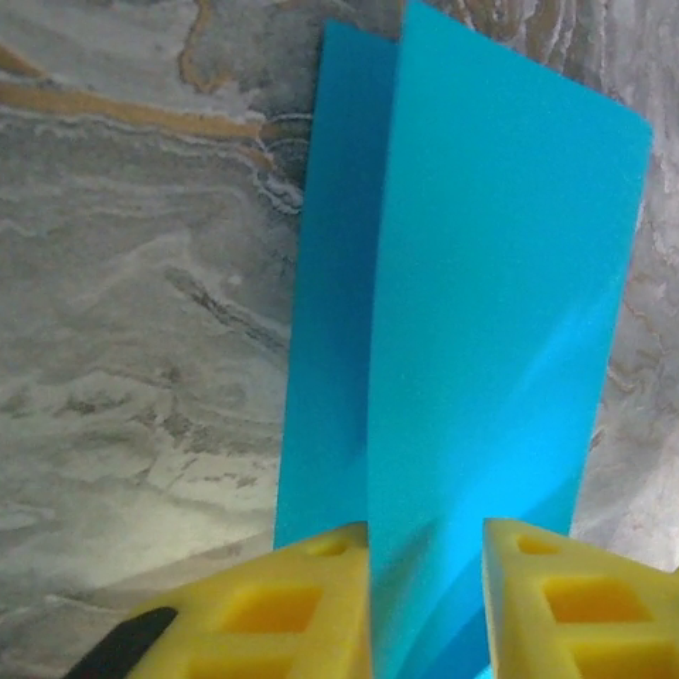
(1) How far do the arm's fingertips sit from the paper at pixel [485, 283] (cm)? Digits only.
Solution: 4.6
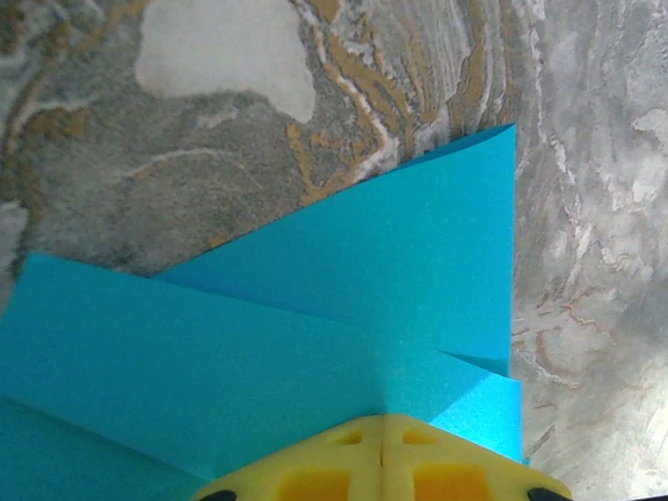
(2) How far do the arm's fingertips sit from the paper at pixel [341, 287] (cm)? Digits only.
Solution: 3.7
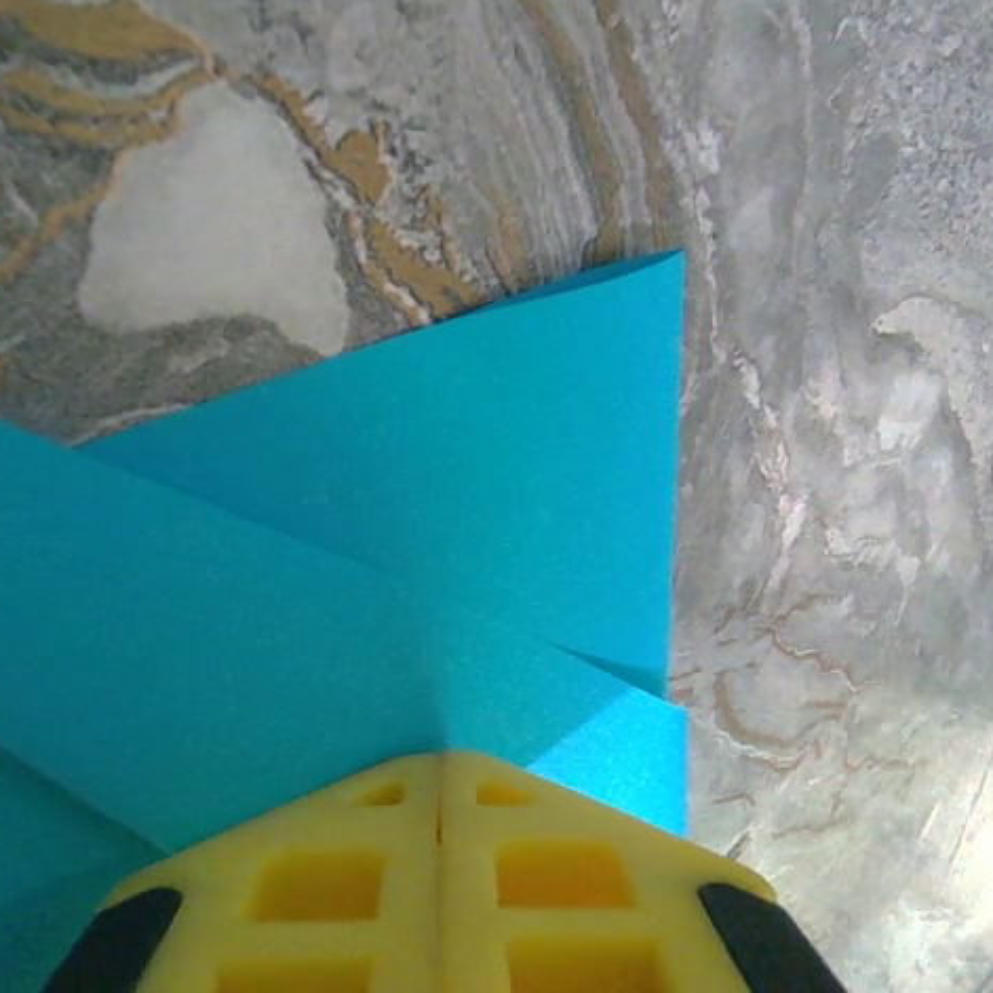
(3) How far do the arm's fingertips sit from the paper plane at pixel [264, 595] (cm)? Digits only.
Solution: 3.8
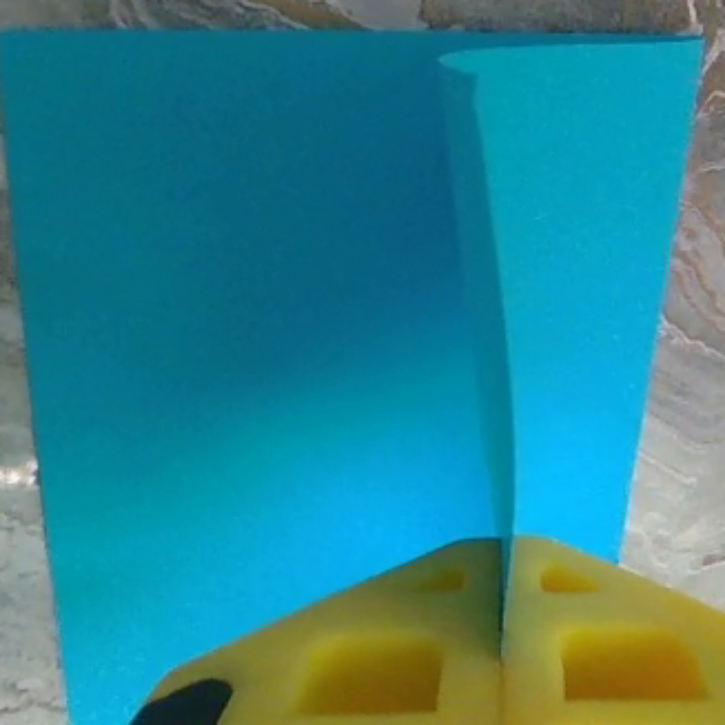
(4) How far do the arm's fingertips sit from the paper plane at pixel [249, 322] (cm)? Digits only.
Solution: 4.0
